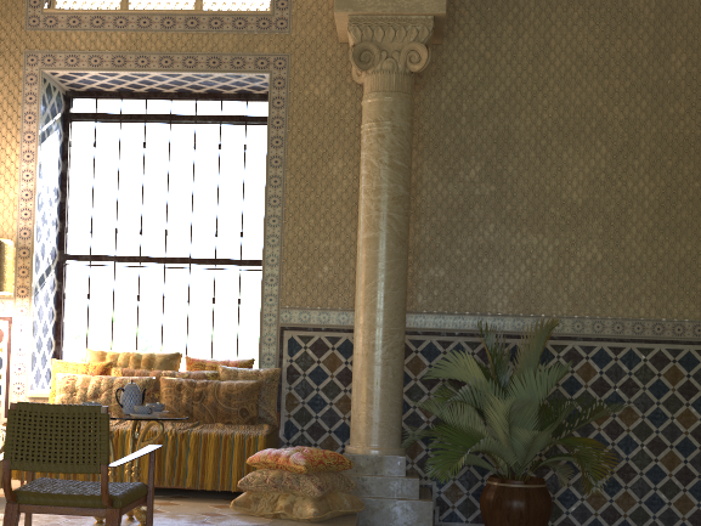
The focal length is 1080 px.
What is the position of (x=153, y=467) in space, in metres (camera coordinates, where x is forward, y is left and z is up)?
(7.06, 1.32, -1.36)

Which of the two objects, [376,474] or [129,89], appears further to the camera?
[129,89]

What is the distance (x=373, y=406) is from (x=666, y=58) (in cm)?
533

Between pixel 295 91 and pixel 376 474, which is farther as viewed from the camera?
pixel 295 91

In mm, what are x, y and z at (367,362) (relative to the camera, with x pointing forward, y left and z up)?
(11823, -186, -1099)

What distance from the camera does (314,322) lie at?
1279 cm

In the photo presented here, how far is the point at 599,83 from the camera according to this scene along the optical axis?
12.9 metres

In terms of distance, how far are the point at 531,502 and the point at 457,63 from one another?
5.25 metres

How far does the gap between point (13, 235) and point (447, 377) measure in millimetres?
5581

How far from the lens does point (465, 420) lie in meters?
11.2

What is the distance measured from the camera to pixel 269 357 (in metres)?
12.8

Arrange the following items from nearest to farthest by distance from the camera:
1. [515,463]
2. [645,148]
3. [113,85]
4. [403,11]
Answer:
[515,463] < [403,11] < [645,148] < [113,85]

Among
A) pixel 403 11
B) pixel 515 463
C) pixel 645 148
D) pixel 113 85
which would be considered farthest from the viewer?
pixel 113 85

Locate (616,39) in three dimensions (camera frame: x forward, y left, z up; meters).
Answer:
(12.97, -3.09, 2.59)

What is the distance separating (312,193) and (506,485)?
420 centimetres

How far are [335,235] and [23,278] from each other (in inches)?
152

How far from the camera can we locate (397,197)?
11999mm

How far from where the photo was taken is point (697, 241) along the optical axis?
12693mm

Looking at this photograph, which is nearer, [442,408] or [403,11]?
[442,408]

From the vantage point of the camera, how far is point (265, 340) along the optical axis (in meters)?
12.8

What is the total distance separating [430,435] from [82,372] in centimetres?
416

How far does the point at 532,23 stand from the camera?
42.7 feet

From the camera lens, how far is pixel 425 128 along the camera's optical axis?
12968 millimetres
